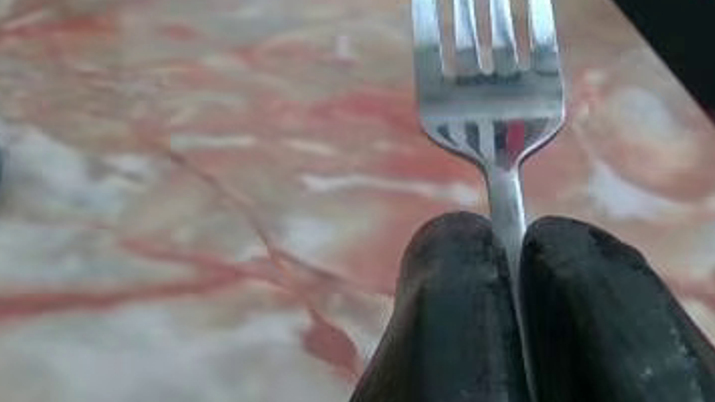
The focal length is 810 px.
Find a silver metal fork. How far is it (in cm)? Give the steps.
Position in the image: (493, 115)
Edge pixels: (417, 82), (559, 68)
Apparent size = √((559 - 417)² + (82 - 68)²) = 143 px
Real size ≈ 2.3 cm
Distance from the camera = focal length × real size / apparent size = 810 × 2.3 / 143 = 13.0 cm
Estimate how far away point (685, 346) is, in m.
0.07
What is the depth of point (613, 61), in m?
0.39
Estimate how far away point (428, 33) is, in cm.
13.6
